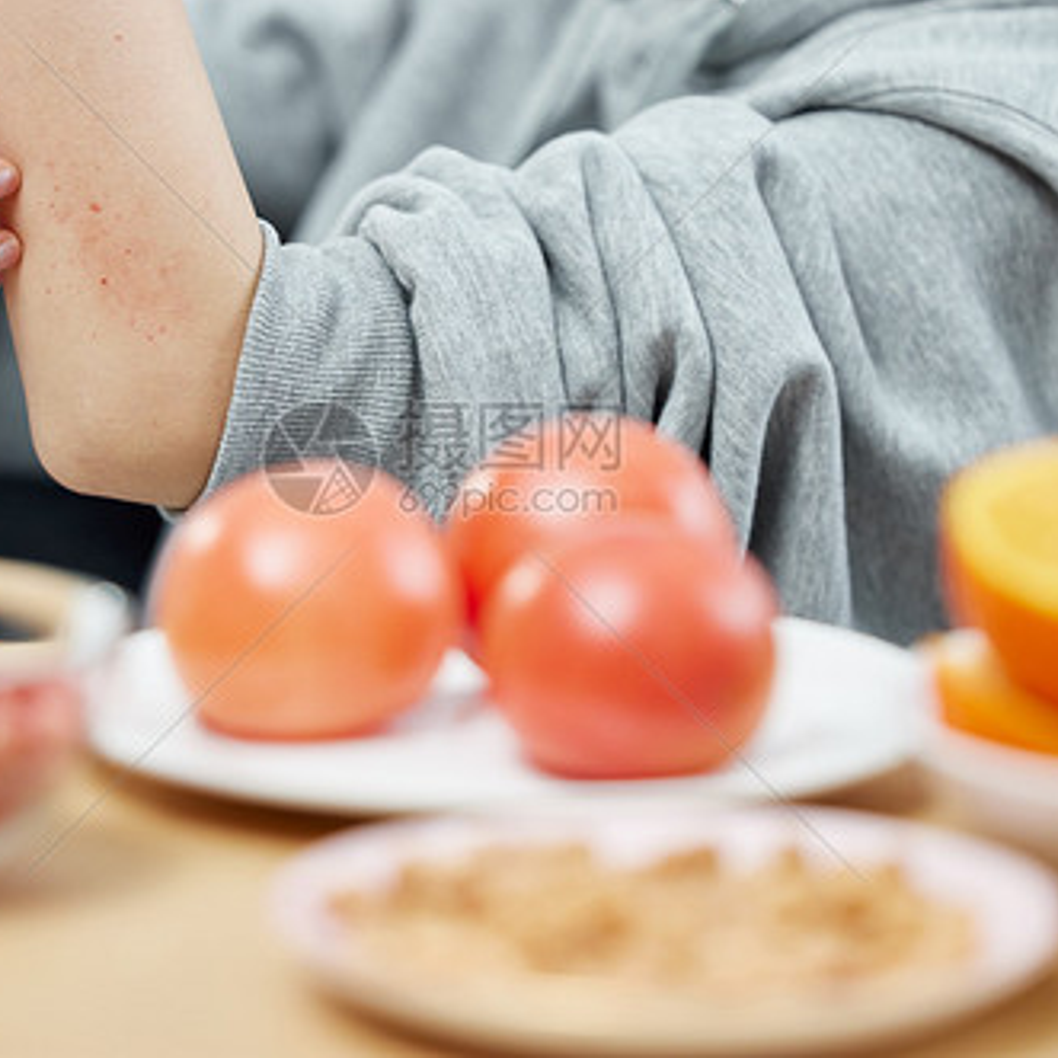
How far away does the surface at (186,417) sit from the point where this was shot? Reply in plain English.
Answer:
The surface at (186,417) has a depth from the camera of 93.3 cm.
Which object has the greater depth, the white round plate at (487,762) or the surface at (17,113)? Reply in plain English.
Answer:
Depth comparison of the white round plate at (487,762) and the surface at (17,113): the farther is the surface at (17,113).
What is the distance between the camera and the surface at (455,436)? Reply in plain English.
Answer:
The surface at (455,436) appears at a camera distance of 95.1 cm.
Estimate depth: the surface at (4,107). Reply in plain English.
Answer:
Seen from the camera, the surface at (4,107) lies at a depth of 91.5 cm.
The surface at (186,417) from the white round plate at (487,762), distance? Reply in plain English.
Answer:
Straight-line distance, the surface at (186,417) to the white round plate at (487,762): 29.8 cm.
distance from the surface at (455,436) to the surface at (17,113)? Reply in plain English.
Answer:
The distance from the surface at (455,436) to the surface at (17,113) is 18.5 cm.
